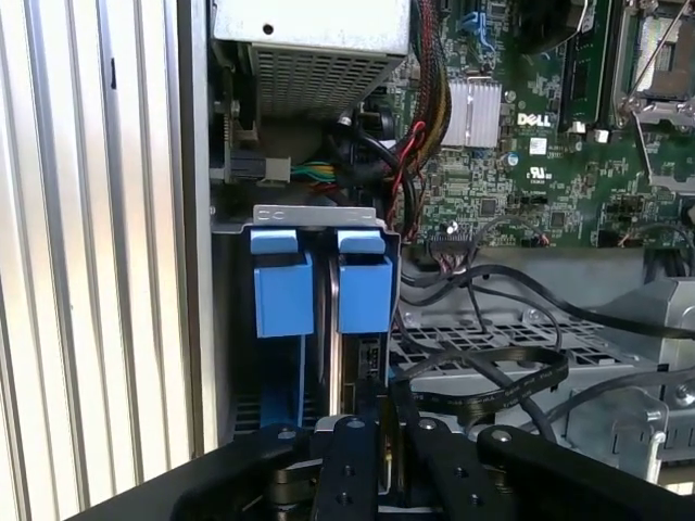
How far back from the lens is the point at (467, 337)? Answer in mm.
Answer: 295 mm
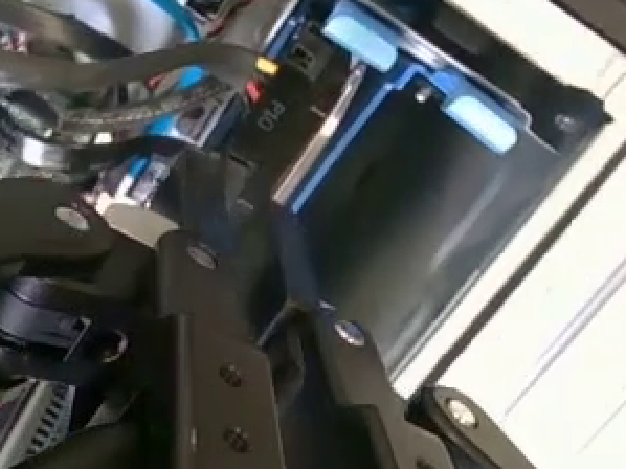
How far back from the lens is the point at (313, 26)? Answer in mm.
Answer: 186 mm
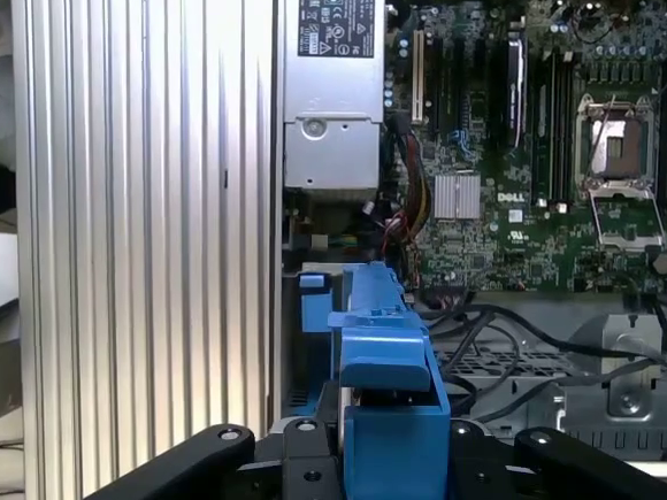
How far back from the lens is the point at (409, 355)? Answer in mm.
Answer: 108 mm
